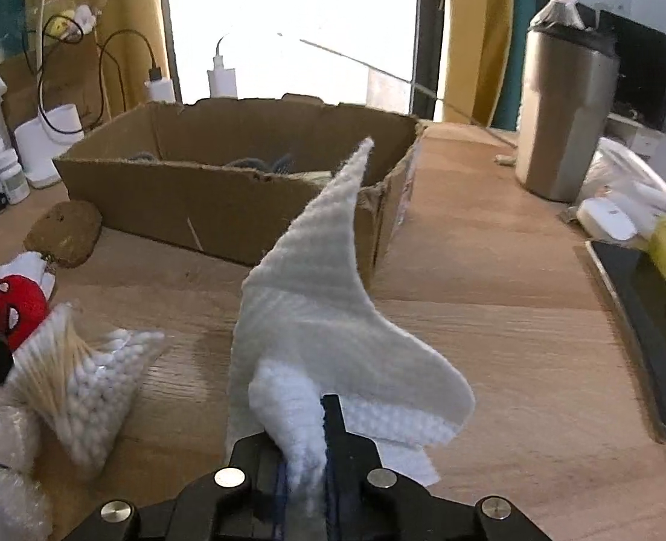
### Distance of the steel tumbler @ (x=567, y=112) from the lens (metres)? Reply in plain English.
The range from the camera to the steel tumbler @ (x=567, y=112) is 0.249 metres.

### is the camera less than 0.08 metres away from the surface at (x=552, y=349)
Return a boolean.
False

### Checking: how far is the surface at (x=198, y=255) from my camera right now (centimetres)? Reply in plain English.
In camera coordinates, the surface at (x=198, y=255) has a depth of 23.3 centimetres.

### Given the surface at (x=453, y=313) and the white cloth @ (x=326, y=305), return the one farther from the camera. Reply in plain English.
Checking the surface at (x=453, y=313) against the white cloth @ (x=326, y=305), the farther from the camera turns out to be the surface at (x=453, y=313).

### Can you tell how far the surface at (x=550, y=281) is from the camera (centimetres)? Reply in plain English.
In camera coordinates, the surface at (x=550, y=281) has a depth of 21.9 centimetres.

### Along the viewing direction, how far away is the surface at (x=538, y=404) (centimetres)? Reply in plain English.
From the lens, the surface at (x=538, y=404) is about 15.0 centimetres away.

